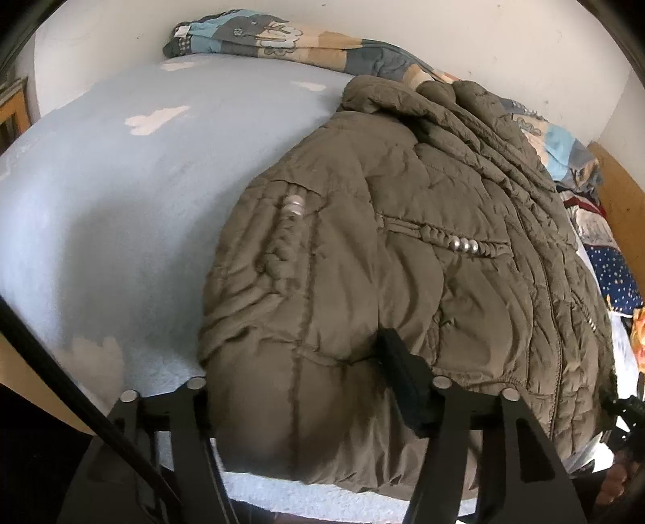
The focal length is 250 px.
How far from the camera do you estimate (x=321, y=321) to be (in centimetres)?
10.0

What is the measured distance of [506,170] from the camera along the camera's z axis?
0.819ft

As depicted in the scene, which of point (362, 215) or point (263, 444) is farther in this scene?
point (362, 215)

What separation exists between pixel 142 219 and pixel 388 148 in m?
0.210

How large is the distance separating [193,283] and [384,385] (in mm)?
111

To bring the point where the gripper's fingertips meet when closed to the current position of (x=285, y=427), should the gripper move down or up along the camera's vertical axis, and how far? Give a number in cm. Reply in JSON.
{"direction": "down", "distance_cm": 2.1}

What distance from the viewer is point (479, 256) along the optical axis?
158 millimetres

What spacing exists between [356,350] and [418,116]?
0.944 feet

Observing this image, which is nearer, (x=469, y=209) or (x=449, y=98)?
(x=469, y=209)

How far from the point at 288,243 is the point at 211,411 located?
78mm

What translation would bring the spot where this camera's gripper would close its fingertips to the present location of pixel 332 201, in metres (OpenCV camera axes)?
(0.007, -0.074, 0.009)

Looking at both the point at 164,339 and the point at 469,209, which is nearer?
the point at 164,339

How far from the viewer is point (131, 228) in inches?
5.22

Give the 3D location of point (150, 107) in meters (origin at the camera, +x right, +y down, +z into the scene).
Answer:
(-0.248, -0.237, 0.239)

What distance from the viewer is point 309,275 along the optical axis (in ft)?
0.361

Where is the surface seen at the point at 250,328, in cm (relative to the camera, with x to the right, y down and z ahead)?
(-2.7, 2.2, 8.9)

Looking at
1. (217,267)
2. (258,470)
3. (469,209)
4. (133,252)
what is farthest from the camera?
(469,209)

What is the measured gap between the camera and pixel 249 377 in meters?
0.079

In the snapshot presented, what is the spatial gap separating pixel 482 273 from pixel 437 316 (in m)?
0.058

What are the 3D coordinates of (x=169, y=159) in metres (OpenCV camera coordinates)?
(-0.137, -0.100, 0.179)

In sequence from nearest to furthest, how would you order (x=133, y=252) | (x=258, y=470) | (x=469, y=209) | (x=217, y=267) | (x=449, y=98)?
(x=258, y=470), (x=217, y=267), (x=133, y=252), (x=469, y=209), (x=449, y=98)

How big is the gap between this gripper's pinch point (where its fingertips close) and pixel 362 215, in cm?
7.2

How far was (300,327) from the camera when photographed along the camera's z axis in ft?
0.316

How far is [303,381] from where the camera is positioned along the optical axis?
0.087 meters

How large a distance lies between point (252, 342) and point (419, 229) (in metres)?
0.120

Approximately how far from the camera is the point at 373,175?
0.167 m

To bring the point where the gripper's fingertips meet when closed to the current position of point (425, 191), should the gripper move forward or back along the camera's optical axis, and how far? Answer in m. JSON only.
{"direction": "forward", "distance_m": 0.043}
